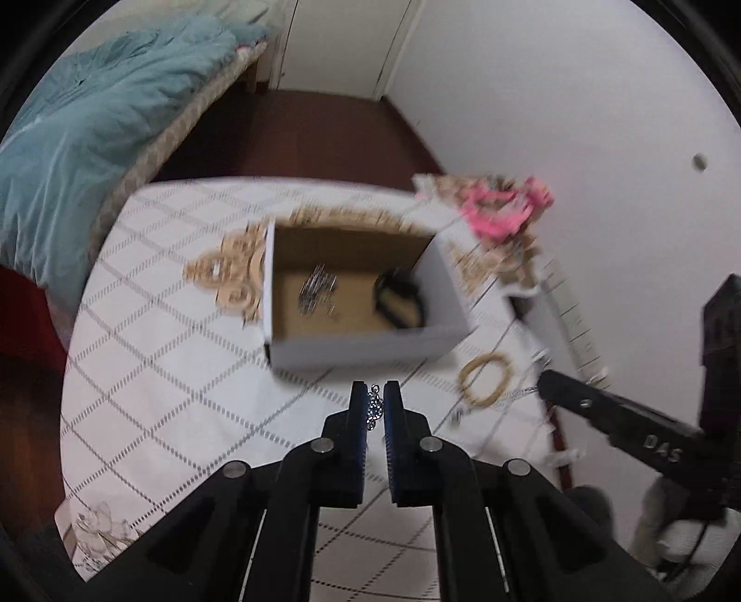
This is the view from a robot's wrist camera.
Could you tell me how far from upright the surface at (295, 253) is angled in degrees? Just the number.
5

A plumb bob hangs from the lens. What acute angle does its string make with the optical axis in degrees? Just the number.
37

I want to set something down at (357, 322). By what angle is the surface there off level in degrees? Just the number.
1

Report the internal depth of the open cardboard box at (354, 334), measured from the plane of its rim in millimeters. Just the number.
69

